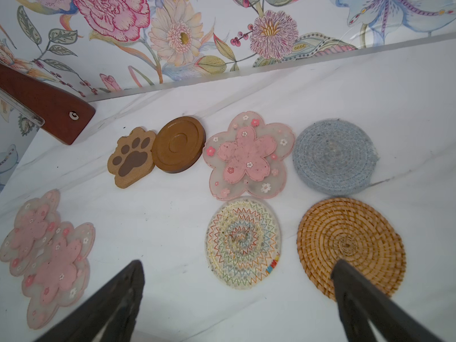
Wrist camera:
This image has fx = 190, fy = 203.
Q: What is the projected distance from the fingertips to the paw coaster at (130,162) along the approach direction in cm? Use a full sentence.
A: Ignoring sideways offset, the paw coaster at (130,162) is ahead of the fingertips along the gripper's axis by 28.1 cm.
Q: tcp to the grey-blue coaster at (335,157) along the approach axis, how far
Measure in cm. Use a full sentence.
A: The grey-blue coaster at (335,157) lies ahead of the gripper tips, along the gripper axis, by 17.2 cm.
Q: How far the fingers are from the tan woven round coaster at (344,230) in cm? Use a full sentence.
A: The gap between the jaw tips and the tan woven round coaster at (344,230) is about 18.5 cm.
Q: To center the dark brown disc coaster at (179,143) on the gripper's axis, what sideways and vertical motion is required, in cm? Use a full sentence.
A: In the gripper's frame, pointing the fingers straight at the dark brown disc coaster at (179,143) calls for a shift of 10.2 cm left and 4.5 cm down.
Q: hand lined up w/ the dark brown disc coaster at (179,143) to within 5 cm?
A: no
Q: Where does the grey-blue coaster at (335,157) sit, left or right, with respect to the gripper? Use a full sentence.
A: To line up with the grey-blue coaster at (335,157), the gripper must shift right.
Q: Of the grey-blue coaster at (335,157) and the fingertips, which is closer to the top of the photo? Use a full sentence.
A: The grey-blue coaster at (335,157) is nearer the top of the photo than the fingertips.
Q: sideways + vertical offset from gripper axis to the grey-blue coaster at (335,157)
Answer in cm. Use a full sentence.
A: Aligning the claw with the grey-blue coaster at (335,157) in the gripper's frame takes 13.8 cm right and 2.5 cm down.
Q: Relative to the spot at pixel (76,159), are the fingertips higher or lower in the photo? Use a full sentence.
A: In the photo, the fingertips appear lower than the spot at pixel (76,159).
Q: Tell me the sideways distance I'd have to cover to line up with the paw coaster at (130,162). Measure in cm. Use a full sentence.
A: The lateral move that lines the hand up with the paw coaster at (130,162) is 20.7 cm left.
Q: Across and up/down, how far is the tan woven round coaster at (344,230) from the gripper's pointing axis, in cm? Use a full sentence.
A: In the gripper frame, pointing the fingers straight at the tan woven round coaster at (344,230) calls for a shift of 13.0 cm right and 8.1 cm down.
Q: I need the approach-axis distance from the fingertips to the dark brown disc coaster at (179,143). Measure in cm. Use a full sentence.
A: Along the gripper's pointing direction, the dark brown disc coaster at (179,143) lies ahead of the fingertips by 27.6 cm.
